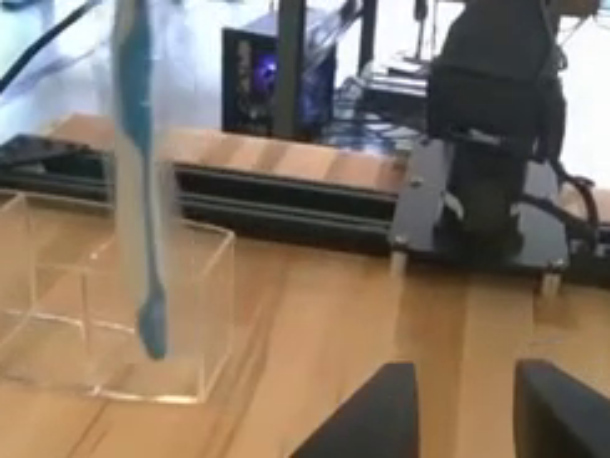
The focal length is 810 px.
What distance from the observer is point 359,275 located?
56.0 cm

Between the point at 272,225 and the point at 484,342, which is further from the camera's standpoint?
the point at 272,225

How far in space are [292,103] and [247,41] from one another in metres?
0.420

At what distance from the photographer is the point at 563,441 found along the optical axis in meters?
0.079

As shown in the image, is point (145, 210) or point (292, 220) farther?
point (292, 220)

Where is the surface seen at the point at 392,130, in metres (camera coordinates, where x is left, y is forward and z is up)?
(-0.286, 2.589, 0.316)

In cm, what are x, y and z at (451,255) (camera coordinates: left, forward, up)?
(-10.3, 55.4, -1.8)

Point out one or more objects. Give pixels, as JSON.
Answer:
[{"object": "clear tumbler", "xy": [46, 294]}]

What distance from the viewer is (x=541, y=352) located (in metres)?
0.485

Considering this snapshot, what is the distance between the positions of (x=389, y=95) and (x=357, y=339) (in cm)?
225.2

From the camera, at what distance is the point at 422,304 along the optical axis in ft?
1.738

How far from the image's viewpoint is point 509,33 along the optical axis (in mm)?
503

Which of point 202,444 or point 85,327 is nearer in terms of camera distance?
point 202,444

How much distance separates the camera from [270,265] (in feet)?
1.856

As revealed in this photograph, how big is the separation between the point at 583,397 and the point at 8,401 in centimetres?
39.9

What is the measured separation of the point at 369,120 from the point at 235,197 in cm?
205.2

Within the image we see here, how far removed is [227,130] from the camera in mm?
2475

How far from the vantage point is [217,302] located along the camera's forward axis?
51.9cm
